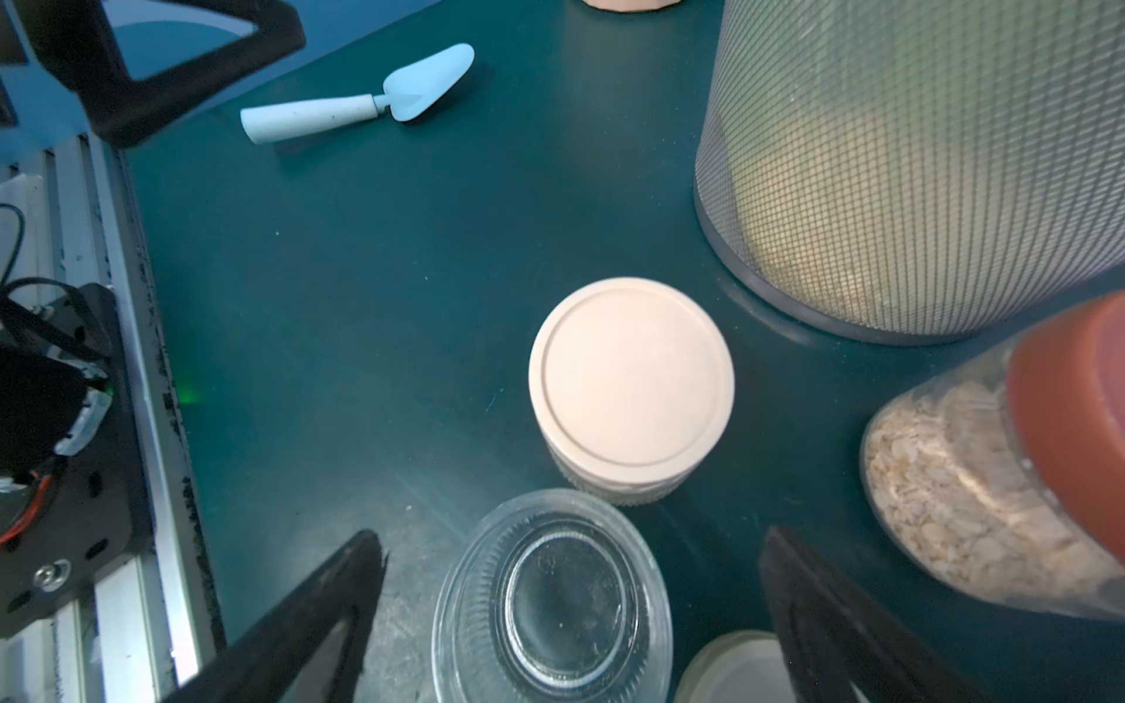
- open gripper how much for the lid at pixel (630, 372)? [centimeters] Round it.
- About 8cm
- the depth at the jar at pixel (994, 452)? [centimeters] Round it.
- About 14cm
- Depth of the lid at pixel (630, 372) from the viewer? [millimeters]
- About 159mm
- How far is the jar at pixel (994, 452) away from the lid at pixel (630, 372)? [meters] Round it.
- About 0.13m
